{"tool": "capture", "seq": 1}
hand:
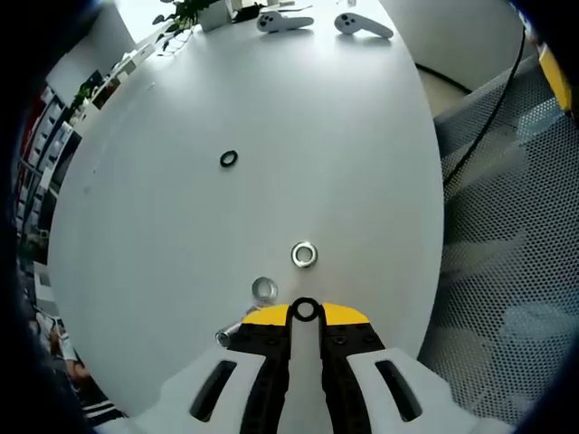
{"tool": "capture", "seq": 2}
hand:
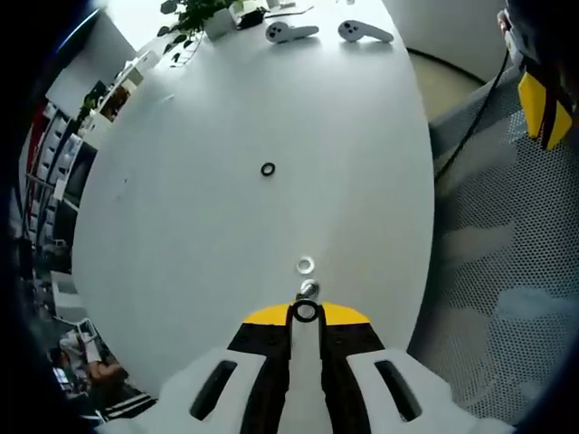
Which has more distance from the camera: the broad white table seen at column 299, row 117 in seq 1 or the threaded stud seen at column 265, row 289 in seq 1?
broad white table
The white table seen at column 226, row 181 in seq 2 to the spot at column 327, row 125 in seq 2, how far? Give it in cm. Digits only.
15.6
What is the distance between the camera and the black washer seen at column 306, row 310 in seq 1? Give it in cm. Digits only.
13.0
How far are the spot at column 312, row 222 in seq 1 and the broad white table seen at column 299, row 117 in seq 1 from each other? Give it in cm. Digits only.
11.4
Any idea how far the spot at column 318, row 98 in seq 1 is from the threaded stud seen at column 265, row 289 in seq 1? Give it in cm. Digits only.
20.4
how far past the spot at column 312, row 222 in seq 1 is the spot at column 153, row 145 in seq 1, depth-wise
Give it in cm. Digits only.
4.8
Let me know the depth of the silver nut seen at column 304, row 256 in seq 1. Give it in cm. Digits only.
14.2
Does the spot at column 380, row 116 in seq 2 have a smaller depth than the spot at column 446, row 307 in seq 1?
No.
